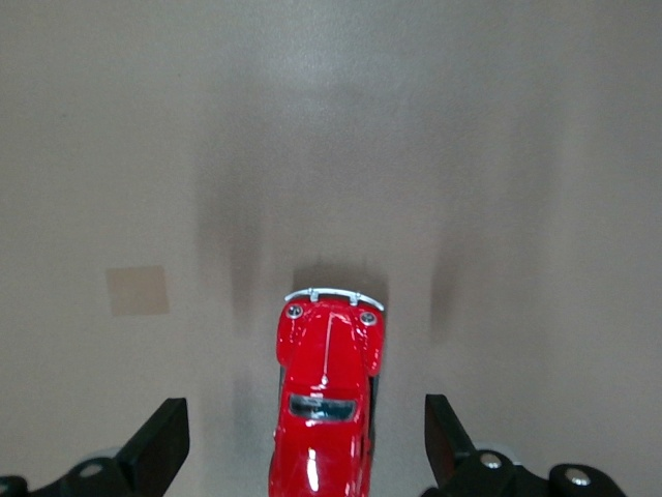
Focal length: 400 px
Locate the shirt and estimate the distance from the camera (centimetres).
I'd need a view that shows the shirt, and this one doesn't.
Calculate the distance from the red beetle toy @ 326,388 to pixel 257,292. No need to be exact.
6 cm or so.
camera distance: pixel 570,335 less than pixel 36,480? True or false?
true
